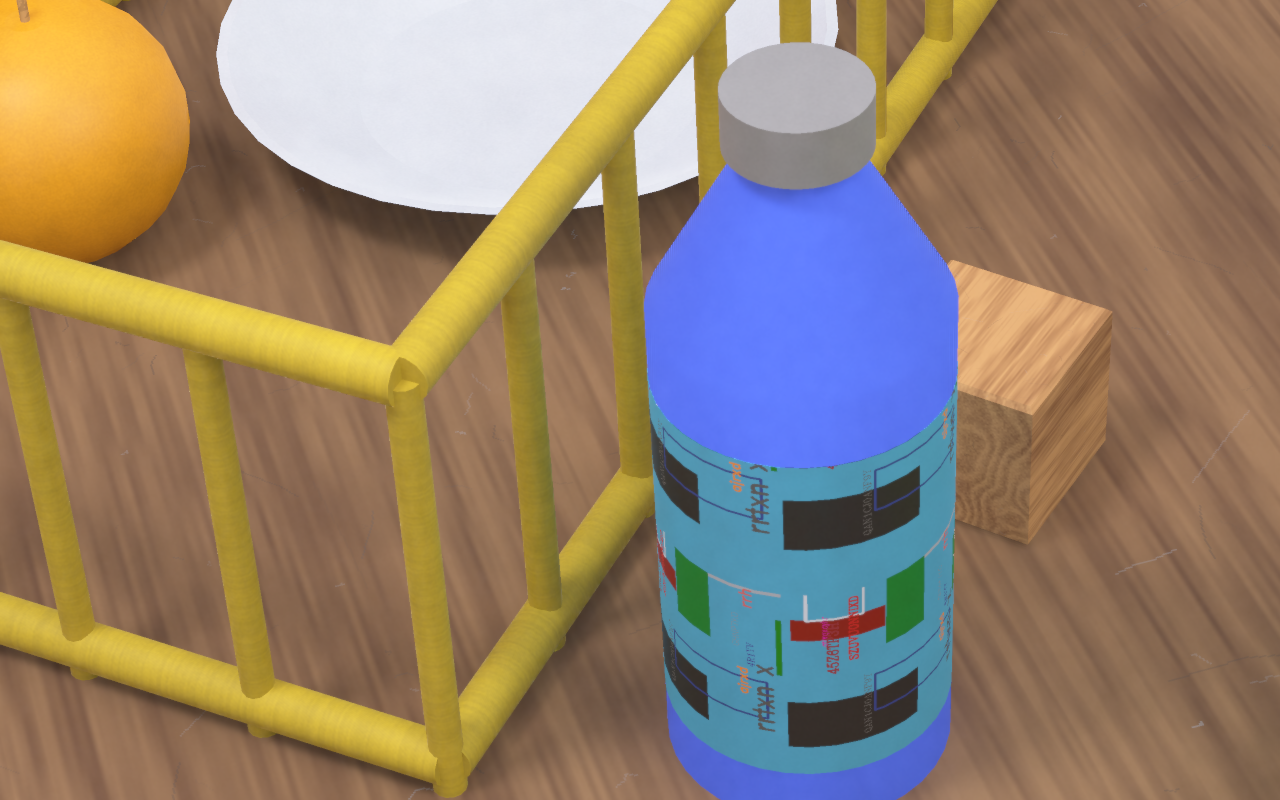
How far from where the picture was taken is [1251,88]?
0.92 m

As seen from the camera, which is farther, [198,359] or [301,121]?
[301,121]

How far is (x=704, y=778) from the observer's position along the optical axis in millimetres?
731

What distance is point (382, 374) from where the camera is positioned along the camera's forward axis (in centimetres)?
65.8

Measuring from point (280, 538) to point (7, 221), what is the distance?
0.12 meters

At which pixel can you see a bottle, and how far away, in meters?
[804, 451], 0.656 meters

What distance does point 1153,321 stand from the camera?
84.9cm

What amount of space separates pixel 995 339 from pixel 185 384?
0.683ft

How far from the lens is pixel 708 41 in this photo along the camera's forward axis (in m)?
0.77

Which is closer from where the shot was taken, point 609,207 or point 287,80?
point 609,207

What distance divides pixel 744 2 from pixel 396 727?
29.1 centimetres

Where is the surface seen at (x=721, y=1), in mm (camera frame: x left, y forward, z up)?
(-18, 756, 89)

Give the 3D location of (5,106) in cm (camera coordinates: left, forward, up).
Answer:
(15.8, 84.0, 7.3)

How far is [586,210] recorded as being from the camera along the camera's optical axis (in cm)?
89.5

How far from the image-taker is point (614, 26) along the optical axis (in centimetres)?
95.4

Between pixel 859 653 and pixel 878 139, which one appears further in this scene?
pixel 878 139

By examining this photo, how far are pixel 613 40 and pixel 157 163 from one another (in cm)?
15.2

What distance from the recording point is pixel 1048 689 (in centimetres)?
75.2
